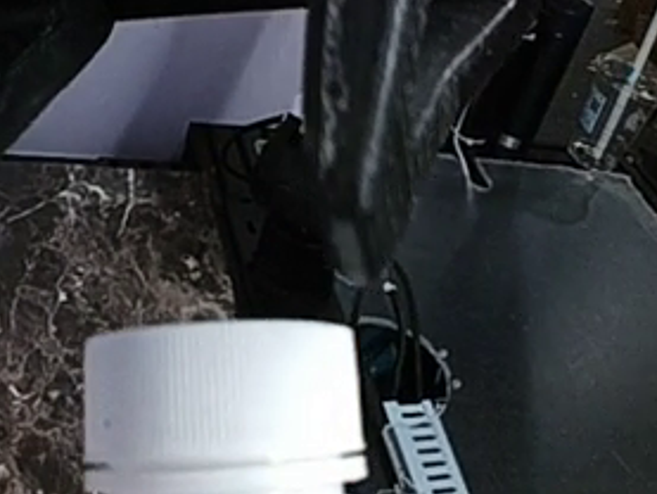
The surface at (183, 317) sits 58 cm from the camera.
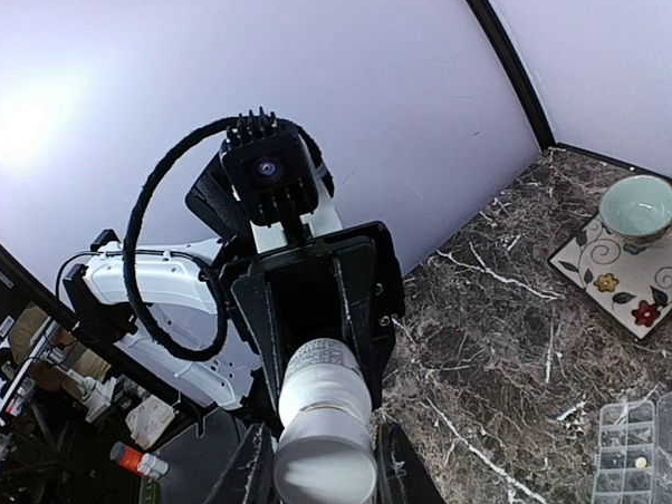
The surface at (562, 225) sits 56 cm from the camera.
